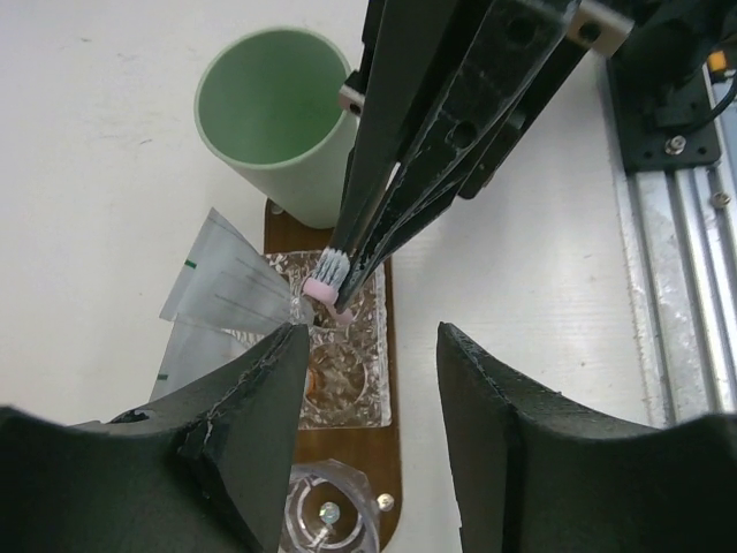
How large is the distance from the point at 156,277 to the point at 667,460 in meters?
0.41

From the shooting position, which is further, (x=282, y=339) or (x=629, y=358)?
(x=629, y=358)

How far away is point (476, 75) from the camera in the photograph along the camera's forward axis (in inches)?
5.27

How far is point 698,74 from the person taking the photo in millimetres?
359

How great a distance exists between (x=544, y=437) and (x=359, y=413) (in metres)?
0.19

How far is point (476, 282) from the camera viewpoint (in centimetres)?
35.3

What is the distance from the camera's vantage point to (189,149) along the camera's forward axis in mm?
418

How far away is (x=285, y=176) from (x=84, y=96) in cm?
34.8

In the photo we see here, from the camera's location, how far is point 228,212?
39.7 centimetres

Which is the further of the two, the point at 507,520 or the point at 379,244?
the point at 379,244

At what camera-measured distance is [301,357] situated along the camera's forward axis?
141 mm

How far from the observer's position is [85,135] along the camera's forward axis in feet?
1.44

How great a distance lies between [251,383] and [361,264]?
80mm

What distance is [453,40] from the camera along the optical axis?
0.439 ft

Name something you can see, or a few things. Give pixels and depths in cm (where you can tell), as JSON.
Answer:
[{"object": "mint-green cup", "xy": [276, 110], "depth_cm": 29.4}, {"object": "cut-glass holder", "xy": [346, 386]}, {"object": "frame rail", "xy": [679, 230], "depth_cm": 34.5}]

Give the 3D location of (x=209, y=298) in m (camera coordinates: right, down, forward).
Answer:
(-0.071, 0.008, 0.200)

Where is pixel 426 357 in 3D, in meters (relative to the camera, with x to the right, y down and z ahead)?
(0.044, 0.058, 0.345)

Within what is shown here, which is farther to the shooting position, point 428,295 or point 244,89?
point 428,295
